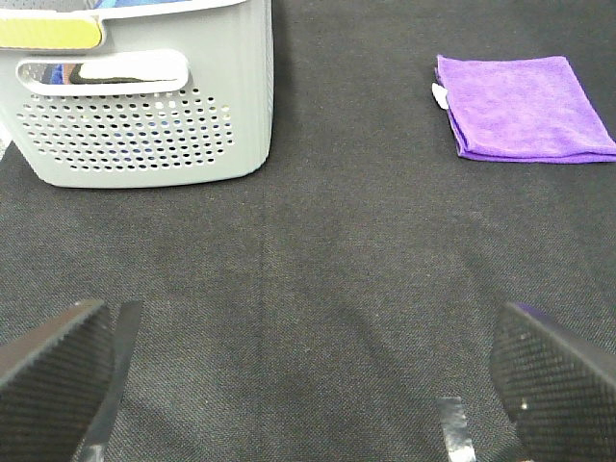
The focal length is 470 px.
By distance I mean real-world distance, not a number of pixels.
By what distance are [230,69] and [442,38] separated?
0.356 meters

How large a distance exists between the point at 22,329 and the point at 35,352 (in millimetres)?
338

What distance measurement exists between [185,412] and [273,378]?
0.063 metres

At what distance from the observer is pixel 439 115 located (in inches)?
20.42

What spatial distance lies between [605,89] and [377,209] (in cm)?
31.9

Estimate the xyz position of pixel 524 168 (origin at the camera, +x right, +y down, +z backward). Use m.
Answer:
(0.214, -0.040, -0.470)

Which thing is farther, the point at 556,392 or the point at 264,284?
the point at 264,284

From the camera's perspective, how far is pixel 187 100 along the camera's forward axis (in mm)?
375

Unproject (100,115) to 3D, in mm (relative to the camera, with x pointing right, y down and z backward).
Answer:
(-163, -75, -380)

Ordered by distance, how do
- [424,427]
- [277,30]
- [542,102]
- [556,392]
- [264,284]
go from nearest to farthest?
[556,392], [424,427], [264,284], [542,102], [277,30]

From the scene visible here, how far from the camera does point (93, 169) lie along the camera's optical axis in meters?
0.427

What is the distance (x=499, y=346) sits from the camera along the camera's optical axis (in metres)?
0.109

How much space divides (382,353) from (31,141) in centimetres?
33.2

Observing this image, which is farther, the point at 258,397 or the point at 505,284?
the point at 505,284

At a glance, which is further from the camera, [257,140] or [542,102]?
[542,102]

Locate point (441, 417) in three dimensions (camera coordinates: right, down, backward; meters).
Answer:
(0.091, 0.140, -0.323)

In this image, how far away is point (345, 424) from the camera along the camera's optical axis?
0.320m

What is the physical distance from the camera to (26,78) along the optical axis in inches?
13.74

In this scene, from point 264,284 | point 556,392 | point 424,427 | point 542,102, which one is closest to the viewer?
point 556,392

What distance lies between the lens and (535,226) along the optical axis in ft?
1.395

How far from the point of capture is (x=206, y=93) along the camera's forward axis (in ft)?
1.225

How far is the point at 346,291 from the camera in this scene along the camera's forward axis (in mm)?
384

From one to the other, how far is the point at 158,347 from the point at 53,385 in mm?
288
